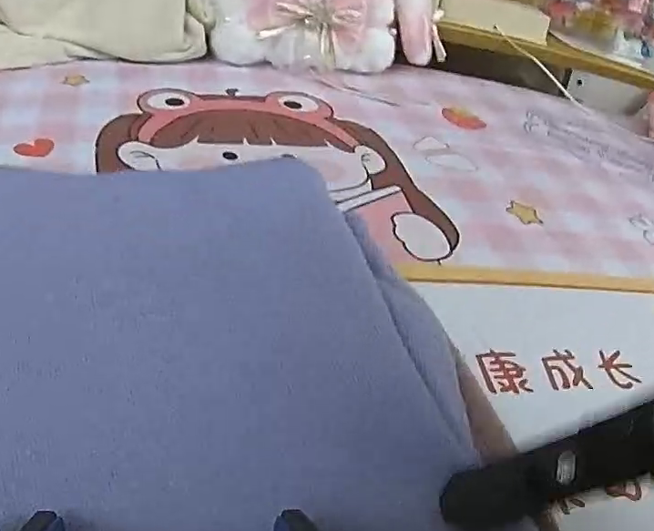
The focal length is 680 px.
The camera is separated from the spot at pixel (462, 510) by 0.150 m.
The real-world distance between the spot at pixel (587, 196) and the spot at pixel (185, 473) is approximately 0.422 m.
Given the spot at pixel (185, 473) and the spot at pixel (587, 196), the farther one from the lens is the spot at pixel (587, 196).
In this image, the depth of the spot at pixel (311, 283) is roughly 0.211 m.
